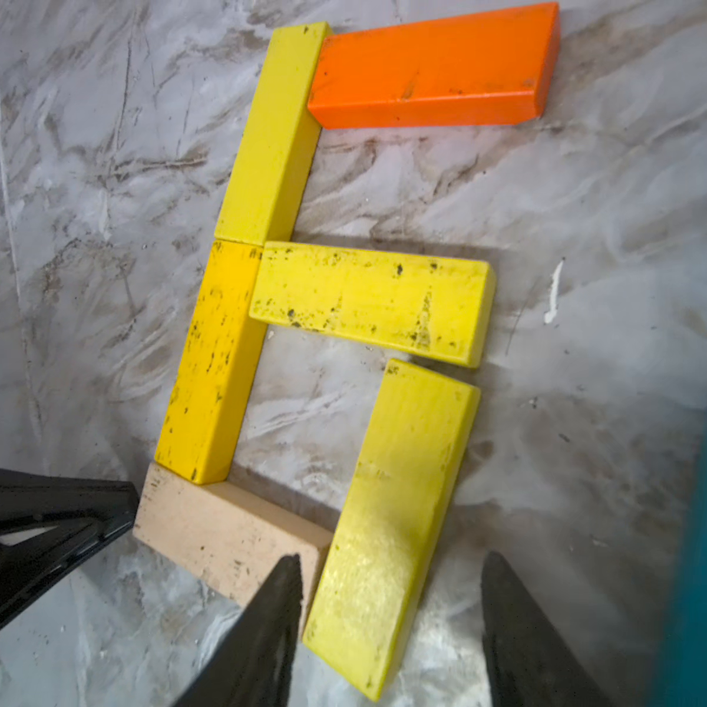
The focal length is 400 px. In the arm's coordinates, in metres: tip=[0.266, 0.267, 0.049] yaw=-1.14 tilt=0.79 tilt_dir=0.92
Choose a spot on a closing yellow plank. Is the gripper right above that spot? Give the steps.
Closing yellow plank: pixel (397, 508)
Going straight down, the gripper lands at: (426, 555)
Gap right in the image ≈ -0.009 m
Gap up in the image ≈ 0.012 m
Image right, in the arm's axes = (cos(yaw), sin(yaw)) = (cos(-1.14), sin(-1.14)) = (0.418, -0.909)
Image up, in the arm's axes = (-sin(yaw), cos(yaw)) = (0.909, 0.418)
Move = gap right * image right + gap up * image up = -0.009 * (0.418, -0.909) + 0.012 * (0.909, 0.418) = (0.007, 0.013) m
Goal = tip + move = (0.266, 0.267) + (0.007, 0.013) = (0.273, 0.280) m
Distance to move = sqrt(0.007^2 + 0.013^2) = 0.015 m
Lined up (within 0.02 m)? 0.015 < 0.02, so yes
